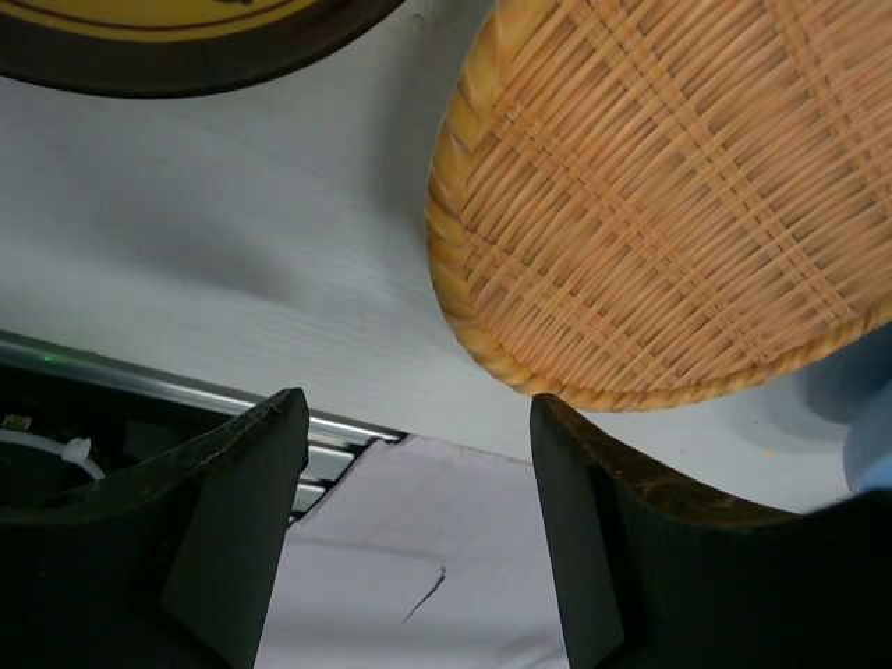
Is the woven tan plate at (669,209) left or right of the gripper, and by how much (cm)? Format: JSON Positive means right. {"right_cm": 7.1}
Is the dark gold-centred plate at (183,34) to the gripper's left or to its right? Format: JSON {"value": "left"}
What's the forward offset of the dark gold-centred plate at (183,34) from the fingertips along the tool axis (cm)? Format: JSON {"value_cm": 3.2}
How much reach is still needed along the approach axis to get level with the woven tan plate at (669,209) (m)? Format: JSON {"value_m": 0.044}
